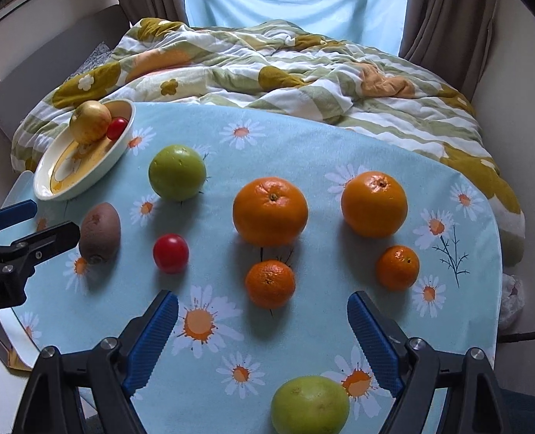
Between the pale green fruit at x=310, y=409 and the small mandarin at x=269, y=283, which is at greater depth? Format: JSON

{"value": "small mandarin"}

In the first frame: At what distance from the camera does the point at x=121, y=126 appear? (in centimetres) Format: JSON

{"value_cm": 27.1}

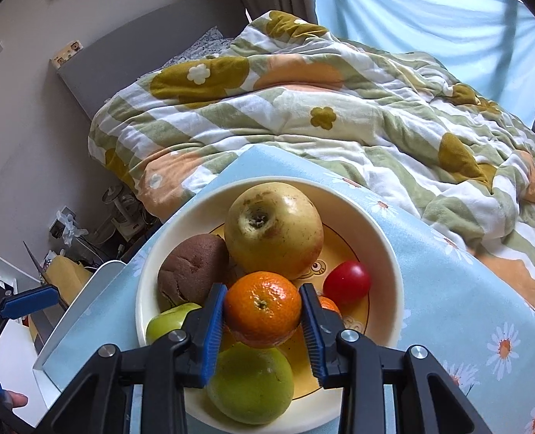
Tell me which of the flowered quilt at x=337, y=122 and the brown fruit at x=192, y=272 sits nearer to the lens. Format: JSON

{"value": "brown fruit"}

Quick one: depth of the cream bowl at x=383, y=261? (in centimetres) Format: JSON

{"value_cm": 15.2}

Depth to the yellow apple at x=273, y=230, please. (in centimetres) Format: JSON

{"value_cm": 14.3}

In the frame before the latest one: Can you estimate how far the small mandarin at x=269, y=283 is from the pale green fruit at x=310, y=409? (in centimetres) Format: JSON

{"value_cm": 8.8}

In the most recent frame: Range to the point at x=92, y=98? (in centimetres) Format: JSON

{"value_cm": 72.6}

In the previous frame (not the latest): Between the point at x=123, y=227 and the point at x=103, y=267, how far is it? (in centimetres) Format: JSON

{"value_cm": 4.7}

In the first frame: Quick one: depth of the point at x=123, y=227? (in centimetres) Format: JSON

{"value_cm": 21.8}

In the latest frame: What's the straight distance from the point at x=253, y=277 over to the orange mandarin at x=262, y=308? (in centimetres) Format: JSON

{"value_cm": 1.7}

